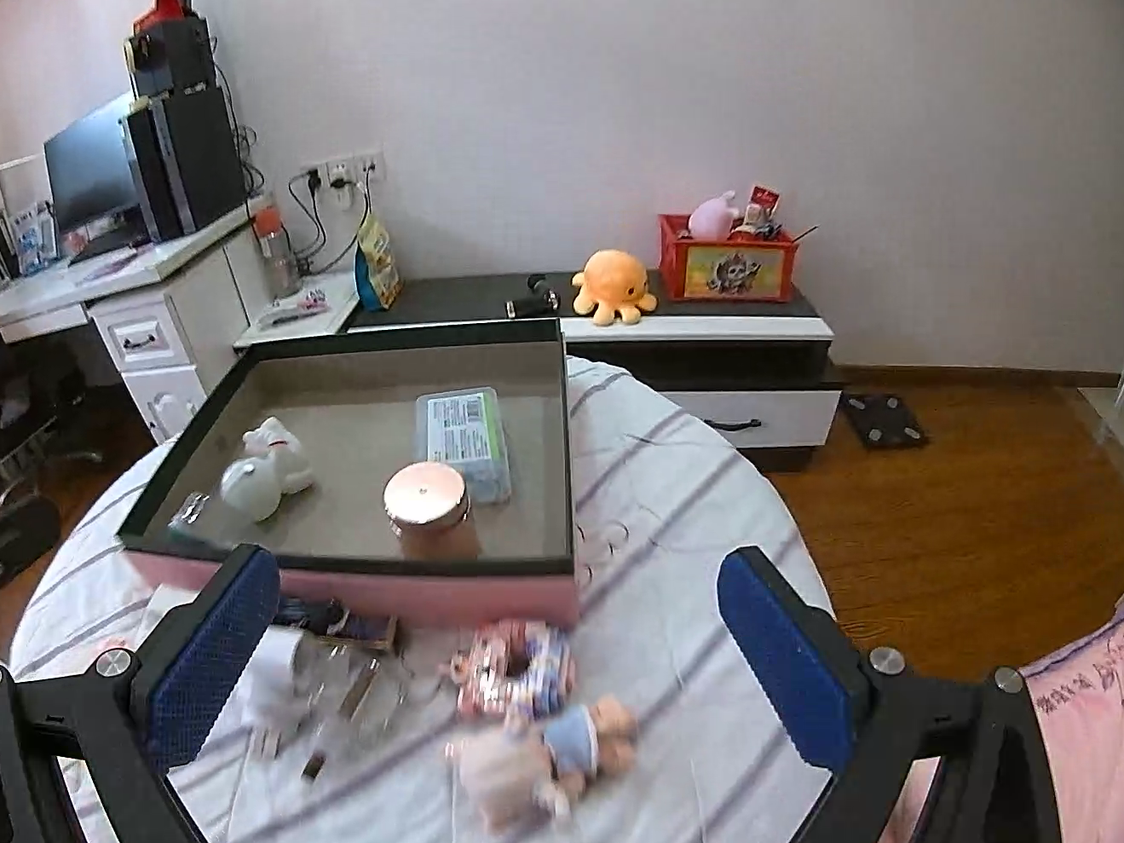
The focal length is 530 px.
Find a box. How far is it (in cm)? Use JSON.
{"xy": [345, 393], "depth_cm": 45.5}
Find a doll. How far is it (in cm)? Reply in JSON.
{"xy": [521, 766], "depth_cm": 17.2}
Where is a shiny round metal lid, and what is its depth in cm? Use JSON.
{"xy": [426, 493], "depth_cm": 27.4}
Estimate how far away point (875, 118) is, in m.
1.02
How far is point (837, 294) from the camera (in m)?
1.34
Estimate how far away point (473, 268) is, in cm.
145.2
